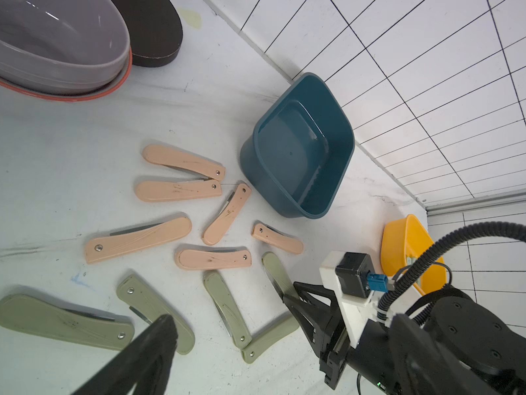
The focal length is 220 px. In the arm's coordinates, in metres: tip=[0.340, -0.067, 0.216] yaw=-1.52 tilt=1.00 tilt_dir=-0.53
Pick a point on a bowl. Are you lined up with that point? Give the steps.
Bowl: pixel (57, 45)
Going straight down, the gripper lands at: (159, 295)
Gap right in the image ≈ -0.123 m
Gap up in the image ≈ 0.207 m
Image right, in the arm's axes = (cos(yaw), sin(yaw)) = (cos(-1.52), sin(-1.52)) = (0.051, -0.999)
Image up, in the arm's axes = (-sin(yaw), cos(yaw)) = (0.999, 0.051)
Move = gap right × image right + gap up × image up = -0.123 × (0.051, -0.999) + 0.207 × (0.999, 0.051) = (0.201, 0.133) m
Goal = tip + move = (0.340, -0.067) + (0.201, 0.133) = (0.541, 0.066) m
Distance to move = √(0.201² + 0.133²) = 0.241 m
Lined up (within 0.02 m)? 0.241 ≥ 0.02, so no
